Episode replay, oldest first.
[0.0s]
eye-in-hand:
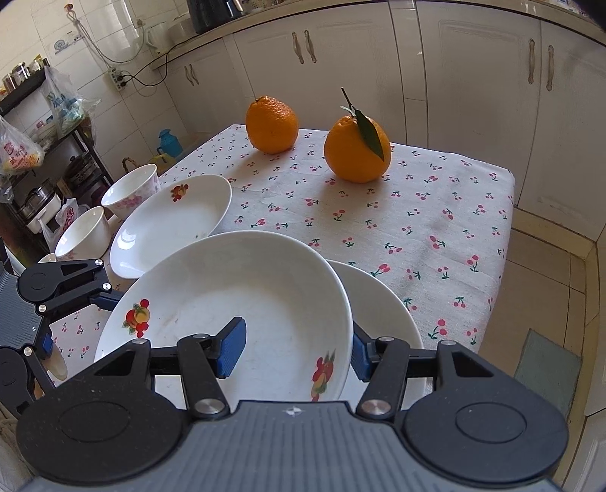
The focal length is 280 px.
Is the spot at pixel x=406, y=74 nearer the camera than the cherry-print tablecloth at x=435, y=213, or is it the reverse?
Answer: the cherry-print tablecloth at x=435, y=213
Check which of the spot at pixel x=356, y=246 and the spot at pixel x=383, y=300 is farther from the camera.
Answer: the spot at pixel x=356, y=246
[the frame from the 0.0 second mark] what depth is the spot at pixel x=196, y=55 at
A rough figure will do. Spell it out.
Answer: one thousand one hundred eighty-five millimetres
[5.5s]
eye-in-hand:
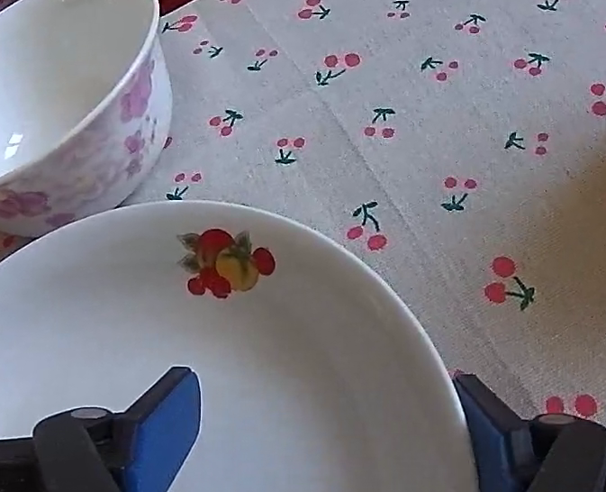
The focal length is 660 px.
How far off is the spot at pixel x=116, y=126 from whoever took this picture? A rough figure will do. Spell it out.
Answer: two hundred three millimetres
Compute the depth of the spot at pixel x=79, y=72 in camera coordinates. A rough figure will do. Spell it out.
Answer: two hundred sixty-six millimetres
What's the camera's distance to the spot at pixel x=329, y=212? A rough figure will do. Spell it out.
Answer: two hundred thirteen millimetres
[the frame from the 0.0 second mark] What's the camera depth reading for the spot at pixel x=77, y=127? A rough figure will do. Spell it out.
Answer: nine hundred eighty-nine millimetres
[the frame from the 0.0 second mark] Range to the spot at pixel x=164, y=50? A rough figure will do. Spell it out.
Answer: one thousand three hundred sixteen millimetres
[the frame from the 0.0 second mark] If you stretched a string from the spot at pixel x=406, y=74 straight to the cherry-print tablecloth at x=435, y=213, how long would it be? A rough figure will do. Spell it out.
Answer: seven hundred sixty millimetres
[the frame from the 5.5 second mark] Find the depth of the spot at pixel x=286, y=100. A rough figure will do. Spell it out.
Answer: two hundred forty-six millimetres
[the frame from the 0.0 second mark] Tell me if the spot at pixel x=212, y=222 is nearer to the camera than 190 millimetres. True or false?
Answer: false
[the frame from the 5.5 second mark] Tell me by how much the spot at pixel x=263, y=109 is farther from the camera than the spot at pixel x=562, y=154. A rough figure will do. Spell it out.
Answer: fifty-one millimetres
